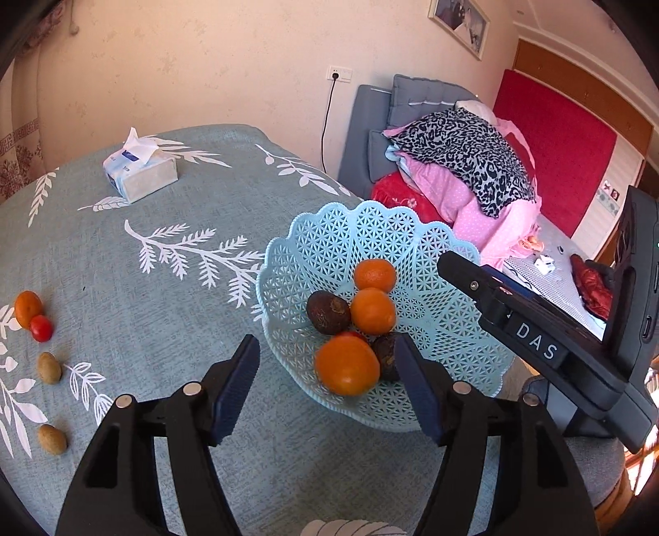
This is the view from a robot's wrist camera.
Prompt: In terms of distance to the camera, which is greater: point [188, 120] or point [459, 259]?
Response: Point [188, 120].

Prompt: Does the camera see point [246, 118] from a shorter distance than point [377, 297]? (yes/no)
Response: No.

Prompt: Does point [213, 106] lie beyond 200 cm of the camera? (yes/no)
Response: No.

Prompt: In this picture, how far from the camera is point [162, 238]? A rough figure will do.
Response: 24 cm.

